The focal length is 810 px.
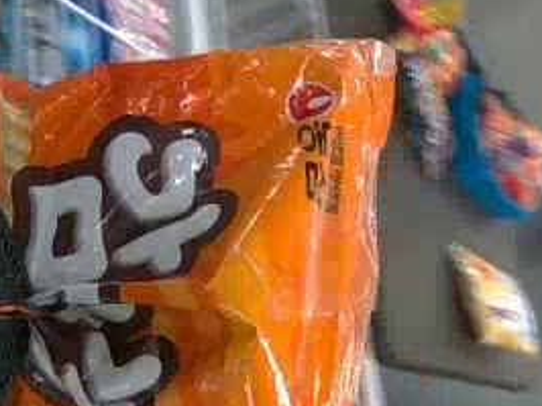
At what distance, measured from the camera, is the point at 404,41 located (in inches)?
55.72

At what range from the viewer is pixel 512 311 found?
1.429 m

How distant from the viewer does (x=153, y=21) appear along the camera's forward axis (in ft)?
1.876

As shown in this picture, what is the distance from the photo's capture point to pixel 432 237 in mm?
1386

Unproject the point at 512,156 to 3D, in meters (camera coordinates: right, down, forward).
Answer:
(0.475, -0.090, 1.586)

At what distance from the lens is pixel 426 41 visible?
1490mm

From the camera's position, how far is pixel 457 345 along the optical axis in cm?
132.0

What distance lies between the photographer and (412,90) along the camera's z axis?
55.65 inches

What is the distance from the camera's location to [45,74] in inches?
20.17

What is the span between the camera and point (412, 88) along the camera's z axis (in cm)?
141.2
